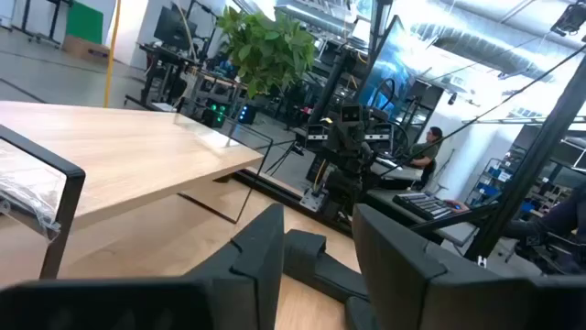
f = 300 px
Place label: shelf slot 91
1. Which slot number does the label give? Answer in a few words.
Slot 91
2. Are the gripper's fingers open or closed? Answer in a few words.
Open
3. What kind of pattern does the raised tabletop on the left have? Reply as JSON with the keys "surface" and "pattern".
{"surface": "tabletop", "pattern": "light wood grain"}
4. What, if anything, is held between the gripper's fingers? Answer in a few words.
Nothing
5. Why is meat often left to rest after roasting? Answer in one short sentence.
Resting helps the meat keep more of its juices when it is cut.
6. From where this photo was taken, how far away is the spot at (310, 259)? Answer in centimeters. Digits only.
47.7
